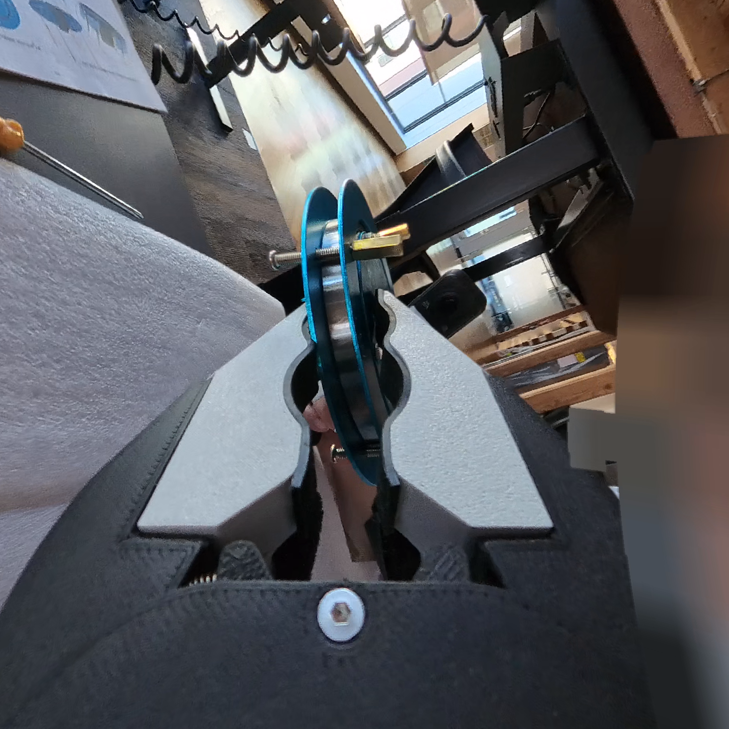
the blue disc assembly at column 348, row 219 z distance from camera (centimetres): 13
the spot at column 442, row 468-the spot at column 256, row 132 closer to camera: spot at column 442, row 468
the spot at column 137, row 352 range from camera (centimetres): 23
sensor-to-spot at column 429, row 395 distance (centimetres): 9
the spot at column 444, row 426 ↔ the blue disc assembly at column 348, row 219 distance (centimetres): 8
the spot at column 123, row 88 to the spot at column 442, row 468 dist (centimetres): 39
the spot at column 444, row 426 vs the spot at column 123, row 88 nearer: spot at column 444, row 426
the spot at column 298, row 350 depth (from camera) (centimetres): 10
